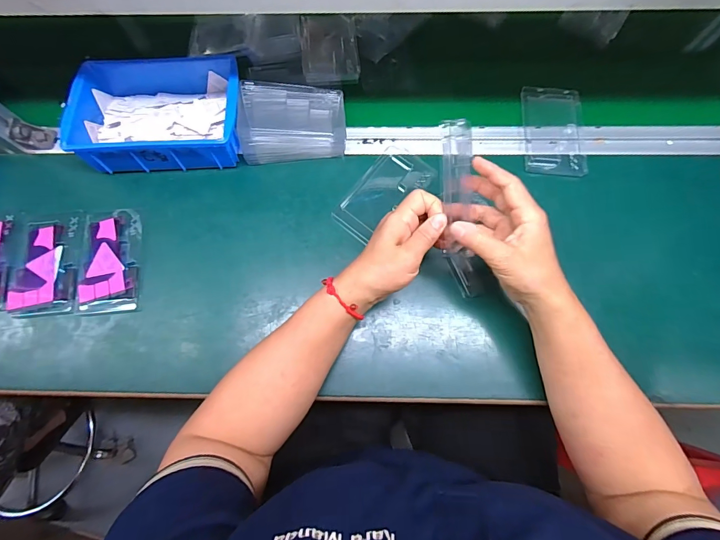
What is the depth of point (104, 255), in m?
0.453
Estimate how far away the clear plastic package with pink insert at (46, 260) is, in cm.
45.7
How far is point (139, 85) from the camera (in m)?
0.458
